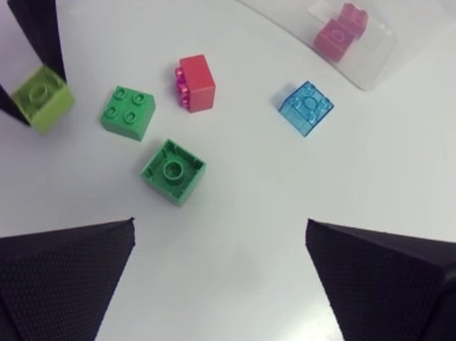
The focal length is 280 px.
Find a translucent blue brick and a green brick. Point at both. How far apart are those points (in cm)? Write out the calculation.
Translucent blue brick: at (307, 106), depth ~ 21.3 cm
Green brick: at (173, 171), depth ~ 18.9 cm
Offset across the image ~ 11.1 cm
Depth offset = 21.3 - 18.9 = 2.4 cm
Total distance = sqrt(offset across the image**2 + depth offset**2) = sqrt(11.1**2 + 2.4**2) = 11.4 cm
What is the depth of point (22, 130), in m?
0.200
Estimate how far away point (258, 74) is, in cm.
24.1
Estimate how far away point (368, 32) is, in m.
0.193
